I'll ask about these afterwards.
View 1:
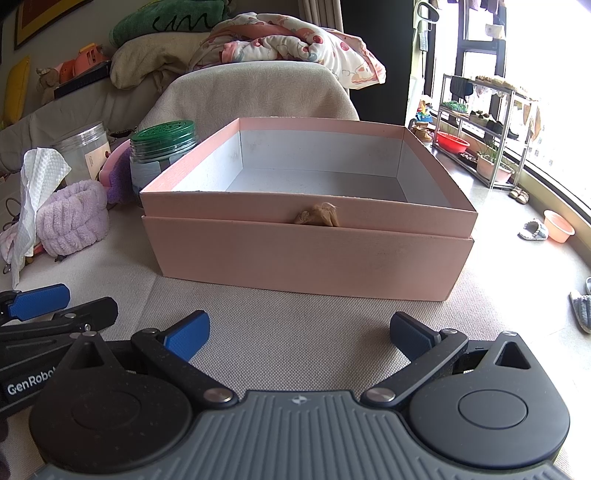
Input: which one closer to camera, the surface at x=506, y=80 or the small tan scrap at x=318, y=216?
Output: The small tan scrap at x=318, y=216
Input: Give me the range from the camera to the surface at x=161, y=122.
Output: 35.0 centimeters
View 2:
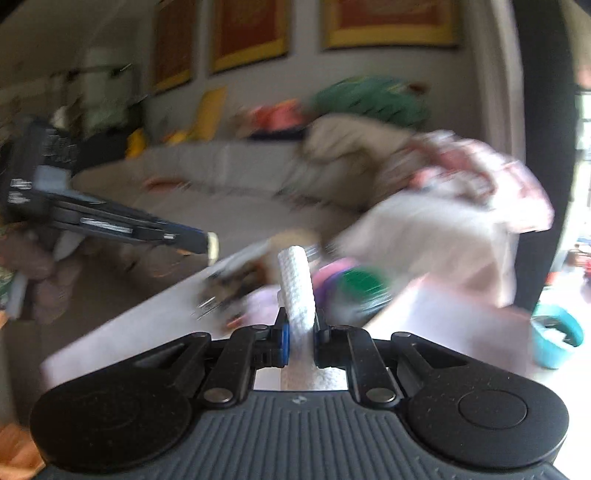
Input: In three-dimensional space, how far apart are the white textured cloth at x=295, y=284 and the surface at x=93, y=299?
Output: 165.6 centimeters
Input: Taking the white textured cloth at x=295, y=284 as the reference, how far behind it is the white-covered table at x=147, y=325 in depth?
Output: 25.5 centimeters
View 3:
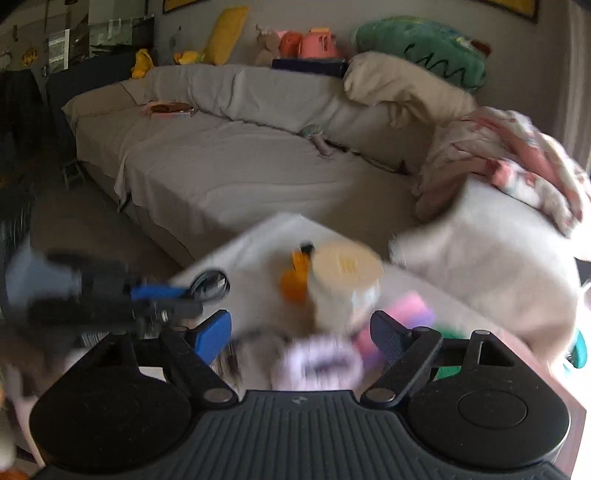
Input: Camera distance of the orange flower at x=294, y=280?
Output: 34.0 centimeters
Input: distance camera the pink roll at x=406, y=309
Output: 26.6 centimeters
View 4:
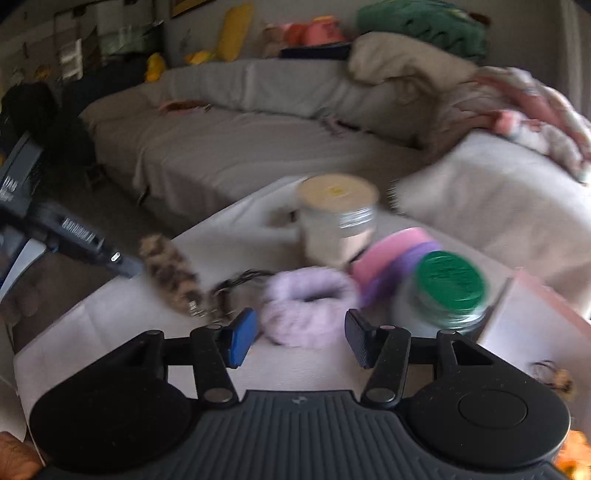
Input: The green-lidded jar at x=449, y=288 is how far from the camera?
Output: 18.4 centimeters
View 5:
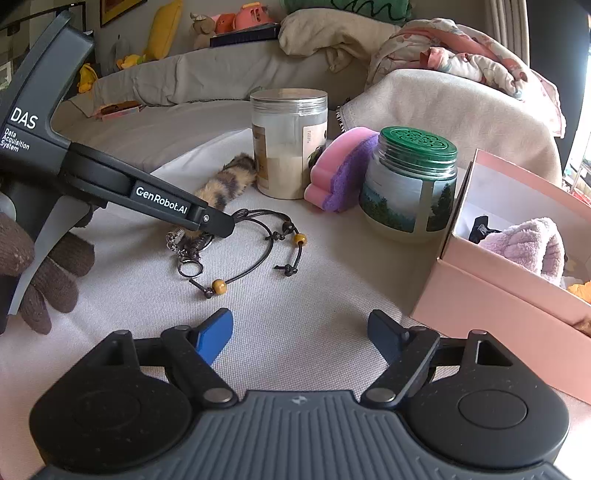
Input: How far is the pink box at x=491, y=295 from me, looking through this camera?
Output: 11.8 centimeters
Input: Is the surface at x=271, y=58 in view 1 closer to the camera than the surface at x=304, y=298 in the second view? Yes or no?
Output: No
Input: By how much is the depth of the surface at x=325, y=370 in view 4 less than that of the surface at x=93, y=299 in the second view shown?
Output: 102.1 centimeters
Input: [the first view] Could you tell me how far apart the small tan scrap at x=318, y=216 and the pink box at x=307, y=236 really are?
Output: 1.4 centimeters
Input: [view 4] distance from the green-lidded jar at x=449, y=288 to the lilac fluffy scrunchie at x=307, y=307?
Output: 11.0 centimeters
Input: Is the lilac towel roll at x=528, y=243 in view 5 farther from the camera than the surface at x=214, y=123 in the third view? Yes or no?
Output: No
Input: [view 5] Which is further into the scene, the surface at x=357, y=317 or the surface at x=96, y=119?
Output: The surface at x=96, y=119
